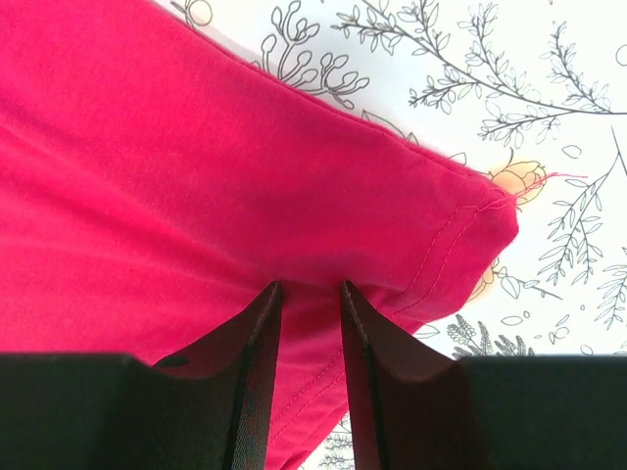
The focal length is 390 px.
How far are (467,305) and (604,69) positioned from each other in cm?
9.2

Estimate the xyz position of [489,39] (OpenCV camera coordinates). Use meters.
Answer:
(0.053, -0.060, 0.115)

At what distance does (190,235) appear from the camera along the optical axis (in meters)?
0.138

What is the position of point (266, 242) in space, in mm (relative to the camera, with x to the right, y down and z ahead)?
(-17, 1, 141)

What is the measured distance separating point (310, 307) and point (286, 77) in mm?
85

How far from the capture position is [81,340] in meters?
0.159

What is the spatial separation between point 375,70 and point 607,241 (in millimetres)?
109

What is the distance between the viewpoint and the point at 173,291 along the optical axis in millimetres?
149

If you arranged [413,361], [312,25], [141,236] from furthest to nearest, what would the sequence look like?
[141,236] → [312,25] → [413,361]

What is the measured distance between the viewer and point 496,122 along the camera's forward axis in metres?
0.125

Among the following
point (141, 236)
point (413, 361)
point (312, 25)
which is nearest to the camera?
point (413, 361)

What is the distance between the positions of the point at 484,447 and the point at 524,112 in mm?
123

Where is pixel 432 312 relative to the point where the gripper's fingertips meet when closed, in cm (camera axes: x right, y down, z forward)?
(4.9, 1.0, 0.4)

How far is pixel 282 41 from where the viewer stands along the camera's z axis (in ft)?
0.379

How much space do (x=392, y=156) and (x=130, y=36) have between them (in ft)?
0.286

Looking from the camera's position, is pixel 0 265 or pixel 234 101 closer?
pixel 234 101

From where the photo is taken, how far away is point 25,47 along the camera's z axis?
113mm

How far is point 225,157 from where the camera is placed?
12.7cm

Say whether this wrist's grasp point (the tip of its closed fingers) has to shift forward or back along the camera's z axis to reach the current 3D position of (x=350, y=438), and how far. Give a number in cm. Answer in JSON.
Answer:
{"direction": "forward", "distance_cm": 4.2}

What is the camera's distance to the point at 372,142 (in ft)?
0.409

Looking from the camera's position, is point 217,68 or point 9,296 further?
point 9,296

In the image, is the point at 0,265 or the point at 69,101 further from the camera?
the point at 0,265

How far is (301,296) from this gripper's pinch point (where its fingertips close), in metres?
0.005

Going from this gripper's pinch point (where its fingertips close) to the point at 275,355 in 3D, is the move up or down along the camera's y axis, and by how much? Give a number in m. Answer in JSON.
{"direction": "down", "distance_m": 0.018}

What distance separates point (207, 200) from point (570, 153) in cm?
12.5

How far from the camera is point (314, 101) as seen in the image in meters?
0.121

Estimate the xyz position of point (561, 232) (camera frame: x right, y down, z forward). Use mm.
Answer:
(92, -3, 142)
